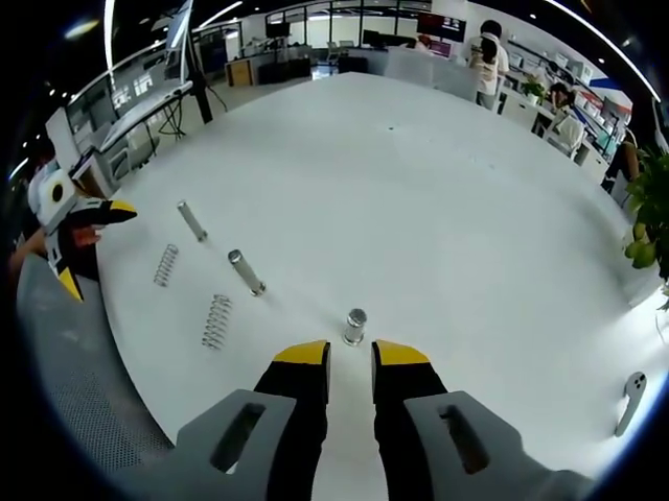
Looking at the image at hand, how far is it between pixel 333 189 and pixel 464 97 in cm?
89.5

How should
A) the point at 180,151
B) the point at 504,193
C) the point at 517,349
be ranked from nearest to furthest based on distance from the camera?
the point at 517,349 < the point at 504,193 < the point at 180,151

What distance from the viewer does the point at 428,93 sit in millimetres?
662

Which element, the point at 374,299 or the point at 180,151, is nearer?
the point at 374,299

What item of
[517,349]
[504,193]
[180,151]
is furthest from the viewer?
[180,151]

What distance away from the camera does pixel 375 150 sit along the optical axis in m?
0.345

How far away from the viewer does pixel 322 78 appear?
0.755 metres

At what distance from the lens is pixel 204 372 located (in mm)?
144

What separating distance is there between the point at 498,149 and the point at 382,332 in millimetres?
510

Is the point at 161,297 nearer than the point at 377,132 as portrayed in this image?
Yes

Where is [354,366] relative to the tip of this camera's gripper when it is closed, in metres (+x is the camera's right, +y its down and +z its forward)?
(0.005, 0.034, 0.031)

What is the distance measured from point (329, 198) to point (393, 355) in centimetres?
21.3

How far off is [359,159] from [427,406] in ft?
1.090

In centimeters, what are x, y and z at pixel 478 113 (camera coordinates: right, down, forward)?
(48.6, -47.9, 58.4)

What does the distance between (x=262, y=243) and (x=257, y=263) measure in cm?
2.5

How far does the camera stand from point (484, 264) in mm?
213

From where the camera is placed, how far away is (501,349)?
15.5 centimetres

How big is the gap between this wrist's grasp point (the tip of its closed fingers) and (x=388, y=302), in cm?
7.5

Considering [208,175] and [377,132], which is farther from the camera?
[377,132]

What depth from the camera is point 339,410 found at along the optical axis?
0.441 feet

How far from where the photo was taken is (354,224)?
0.245 m

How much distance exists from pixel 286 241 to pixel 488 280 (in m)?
0.222

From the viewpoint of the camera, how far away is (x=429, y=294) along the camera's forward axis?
0.636 feet

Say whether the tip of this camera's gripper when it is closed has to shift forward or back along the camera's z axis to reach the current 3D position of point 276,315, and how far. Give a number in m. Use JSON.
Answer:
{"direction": "forward", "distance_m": 0.056}

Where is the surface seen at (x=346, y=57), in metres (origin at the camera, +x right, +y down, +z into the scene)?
(0.062, -3.934, 3.398)

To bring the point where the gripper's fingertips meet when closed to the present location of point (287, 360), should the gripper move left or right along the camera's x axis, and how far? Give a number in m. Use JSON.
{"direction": "left", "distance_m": 0.027}

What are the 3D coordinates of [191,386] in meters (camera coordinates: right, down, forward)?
(-0.136, 0.127, 0.133)
